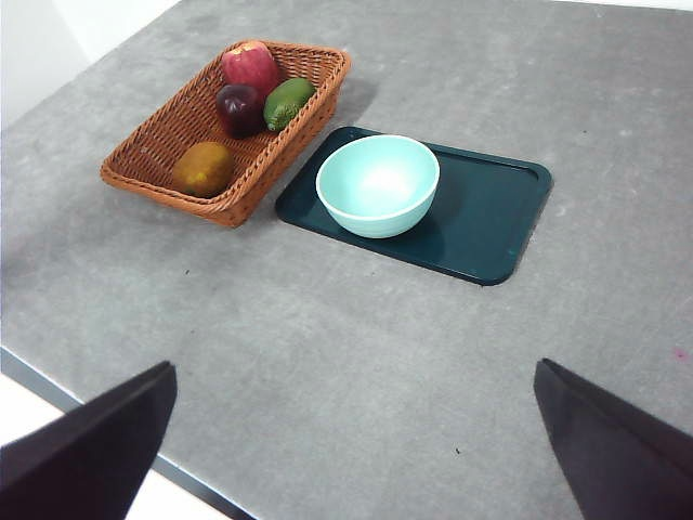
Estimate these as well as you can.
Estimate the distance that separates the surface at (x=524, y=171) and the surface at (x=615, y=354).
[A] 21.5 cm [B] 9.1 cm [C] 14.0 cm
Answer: A
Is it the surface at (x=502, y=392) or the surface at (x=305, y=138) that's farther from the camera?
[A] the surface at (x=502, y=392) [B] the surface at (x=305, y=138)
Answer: B
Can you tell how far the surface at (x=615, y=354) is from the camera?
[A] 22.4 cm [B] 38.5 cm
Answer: B
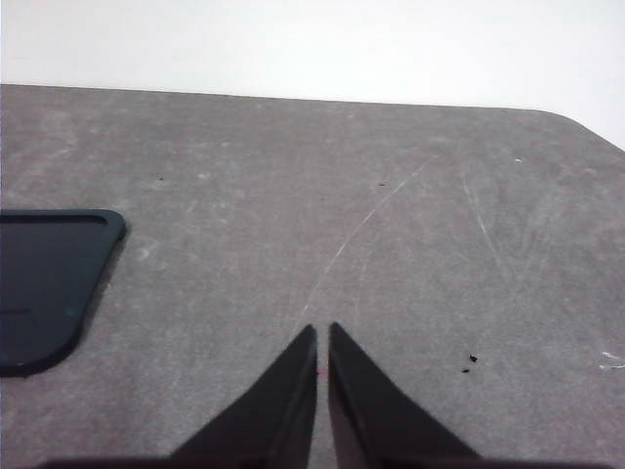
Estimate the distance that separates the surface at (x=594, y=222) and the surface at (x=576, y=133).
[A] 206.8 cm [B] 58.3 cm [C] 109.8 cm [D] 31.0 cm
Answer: D
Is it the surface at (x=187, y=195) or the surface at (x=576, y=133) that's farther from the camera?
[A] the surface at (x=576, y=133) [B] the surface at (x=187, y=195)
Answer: A
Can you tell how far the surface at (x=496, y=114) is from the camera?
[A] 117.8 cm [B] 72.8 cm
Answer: B
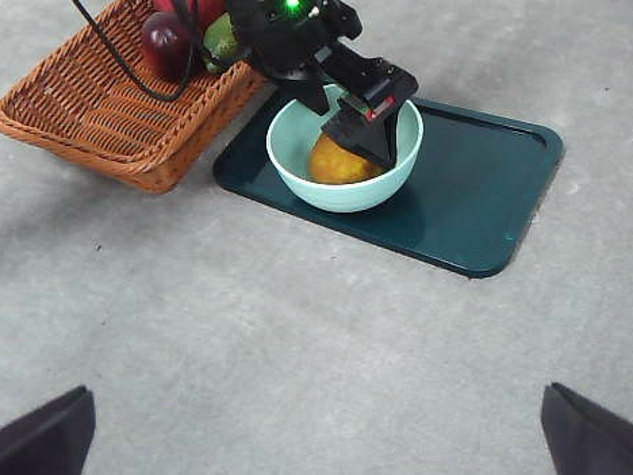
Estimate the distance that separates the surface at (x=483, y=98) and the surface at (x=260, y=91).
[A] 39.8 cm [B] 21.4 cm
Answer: B
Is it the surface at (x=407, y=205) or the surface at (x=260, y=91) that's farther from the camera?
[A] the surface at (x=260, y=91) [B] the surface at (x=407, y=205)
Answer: A
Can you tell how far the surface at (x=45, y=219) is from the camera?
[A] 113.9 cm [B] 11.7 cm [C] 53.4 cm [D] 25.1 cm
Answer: C
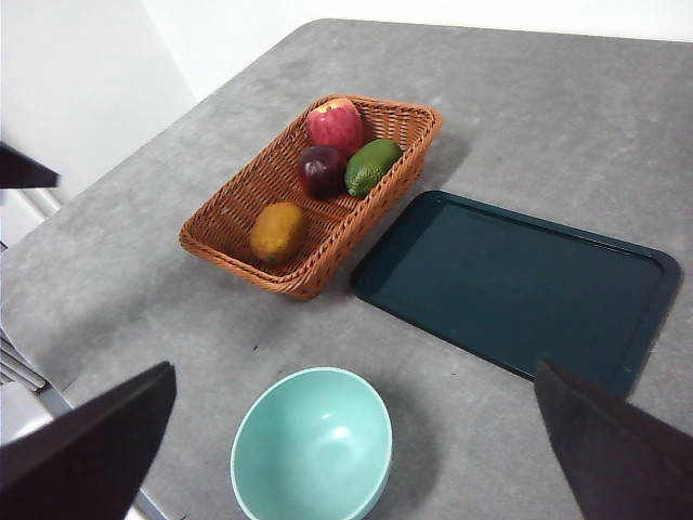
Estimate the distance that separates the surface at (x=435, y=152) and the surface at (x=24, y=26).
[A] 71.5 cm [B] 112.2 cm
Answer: B
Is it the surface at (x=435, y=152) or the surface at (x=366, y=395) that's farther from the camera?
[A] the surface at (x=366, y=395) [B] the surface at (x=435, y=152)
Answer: B
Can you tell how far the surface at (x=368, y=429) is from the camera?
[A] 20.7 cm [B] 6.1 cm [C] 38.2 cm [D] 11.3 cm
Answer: C
